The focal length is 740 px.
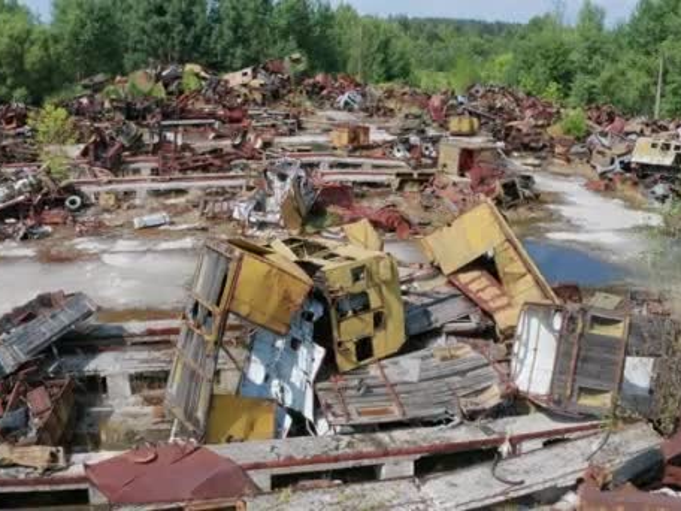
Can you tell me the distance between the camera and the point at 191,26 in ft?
168

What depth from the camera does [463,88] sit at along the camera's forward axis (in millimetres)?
54587

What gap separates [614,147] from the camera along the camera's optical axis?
2521cm

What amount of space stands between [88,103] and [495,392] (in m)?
30.6

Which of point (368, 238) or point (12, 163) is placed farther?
point (12, 163)

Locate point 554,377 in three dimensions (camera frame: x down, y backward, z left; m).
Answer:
(1.43, -8.75, -2.51)

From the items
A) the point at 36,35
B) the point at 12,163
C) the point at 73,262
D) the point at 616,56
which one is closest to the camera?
the point at 73,262

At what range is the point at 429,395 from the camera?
31.3 feet

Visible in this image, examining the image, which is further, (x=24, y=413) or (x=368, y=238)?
(x=368, y=238)

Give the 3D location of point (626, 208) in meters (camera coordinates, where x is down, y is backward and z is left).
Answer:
(-1.27, -20.14, -7.69)

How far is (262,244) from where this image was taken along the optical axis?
1041 cm

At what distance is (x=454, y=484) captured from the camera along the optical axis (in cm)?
792

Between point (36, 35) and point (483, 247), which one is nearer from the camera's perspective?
point (483, 247)

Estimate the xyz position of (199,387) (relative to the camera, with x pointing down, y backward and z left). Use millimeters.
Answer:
(1585, -8780, 1693)

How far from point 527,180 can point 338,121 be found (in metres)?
16.8

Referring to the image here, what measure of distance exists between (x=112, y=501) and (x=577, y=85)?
4620 cm

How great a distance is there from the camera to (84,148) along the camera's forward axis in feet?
77.9

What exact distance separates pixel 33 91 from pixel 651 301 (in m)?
39.4

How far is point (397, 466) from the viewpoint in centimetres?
853

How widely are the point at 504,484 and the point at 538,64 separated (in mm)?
50002

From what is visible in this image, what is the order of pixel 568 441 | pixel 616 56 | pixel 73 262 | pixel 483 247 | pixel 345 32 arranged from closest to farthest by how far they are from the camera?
1. pixel 568 441
2. pixel 483 247
3. pixel 73 262
4. pixel 616 56
5. pixel 345 32

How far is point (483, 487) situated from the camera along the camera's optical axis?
7.82m

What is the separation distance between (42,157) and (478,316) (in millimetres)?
17864
